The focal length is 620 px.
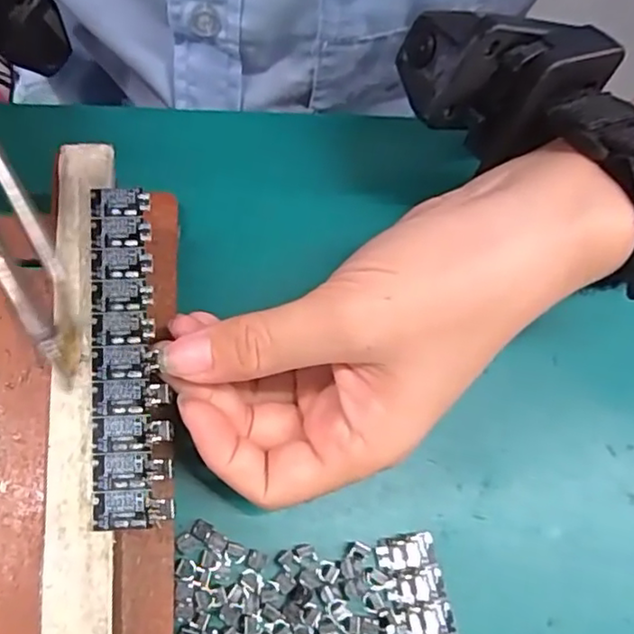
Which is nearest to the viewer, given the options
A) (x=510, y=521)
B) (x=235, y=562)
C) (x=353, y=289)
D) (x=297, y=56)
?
(x=353, y=289)

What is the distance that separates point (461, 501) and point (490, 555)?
0.76 inches

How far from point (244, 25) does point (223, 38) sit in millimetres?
13

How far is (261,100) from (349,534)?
18.9 cm

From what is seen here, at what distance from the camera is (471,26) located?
0.677 ft

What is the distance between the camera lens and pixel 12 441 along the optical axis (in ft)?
0.648

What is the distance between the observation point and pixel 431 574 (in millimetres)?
216

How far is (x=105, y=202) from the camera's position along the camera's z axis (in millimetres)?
198

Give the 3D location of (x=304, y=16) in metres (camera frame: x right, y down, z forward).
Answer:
(-0.008, -0.111, 0.248)

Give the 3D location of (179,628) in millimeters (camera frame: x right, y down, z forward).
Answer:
(-45, 102, 191)

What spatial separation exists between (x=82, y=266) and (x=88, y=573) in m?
0.094

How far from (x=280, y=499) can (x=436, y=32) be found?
152mm

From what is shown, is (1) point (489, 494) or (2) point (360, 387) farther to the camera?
(1) point (489, 494)

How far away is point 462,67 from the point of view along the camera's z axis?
209 millimetres

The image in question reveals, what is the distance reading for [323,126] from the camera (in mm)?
286

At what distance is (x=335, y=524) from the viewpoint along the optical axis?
0.717 feet

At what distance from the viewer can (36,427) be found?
20.1 centimetres

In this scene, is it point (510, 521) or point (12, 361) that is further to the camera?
point (510, 521)

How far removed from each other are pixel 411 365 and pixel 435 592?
8.7 centimetres

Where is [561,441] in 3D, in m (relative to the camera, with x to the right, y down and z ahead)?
(0.083, 0.046, 0.245)

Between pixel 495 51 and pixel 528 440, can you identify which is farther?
pixel 528 440

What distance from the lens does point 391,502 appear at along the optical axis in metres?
0.225

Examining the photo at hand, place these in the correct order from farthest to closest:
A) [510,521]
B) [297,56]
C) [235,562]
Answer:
[297,56], [510,521], [235,562]
